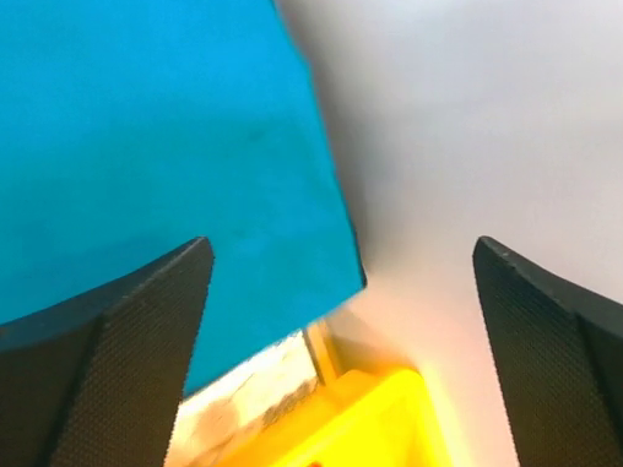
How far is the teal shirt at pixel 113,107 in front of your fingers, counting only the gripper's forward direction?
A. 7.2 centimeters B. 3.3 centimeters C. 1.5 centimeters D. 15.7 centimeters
A.
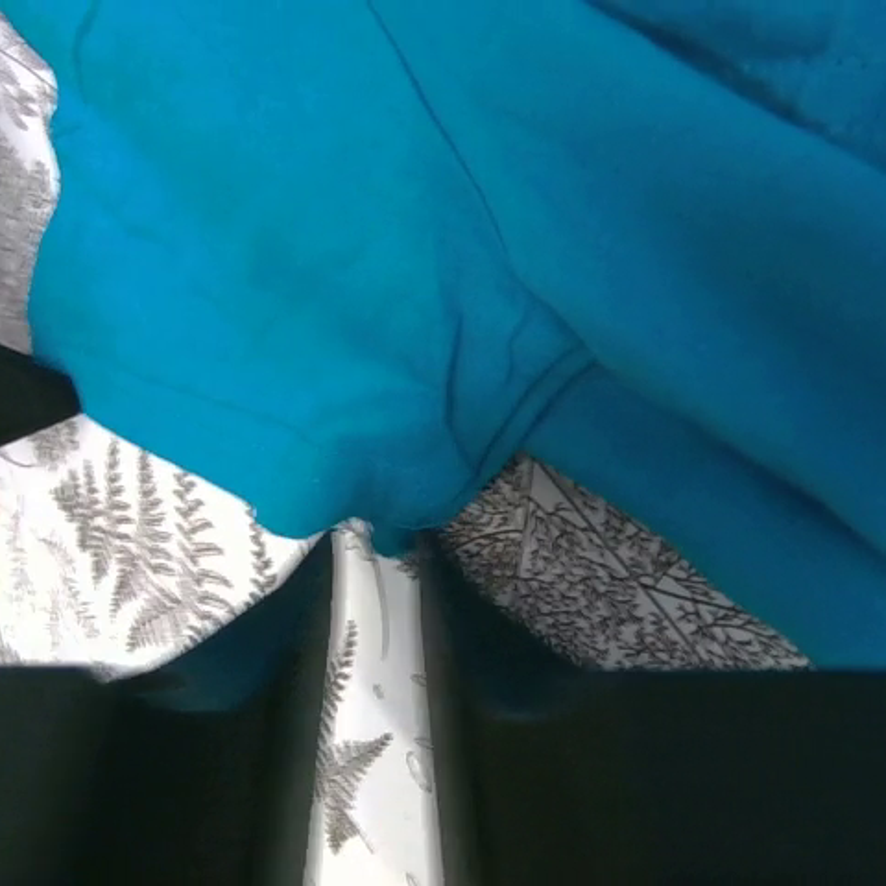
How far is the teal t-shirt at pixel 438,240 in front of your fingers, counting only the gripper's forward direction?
2.0 centimeters
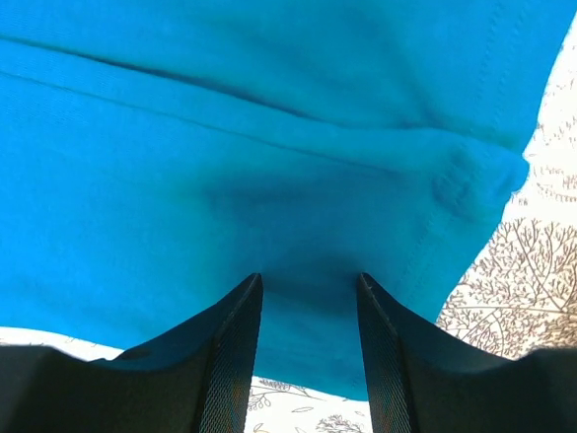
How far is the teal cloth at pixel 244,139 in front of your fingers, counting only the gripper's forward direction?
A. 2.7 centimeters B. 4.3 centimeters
A.
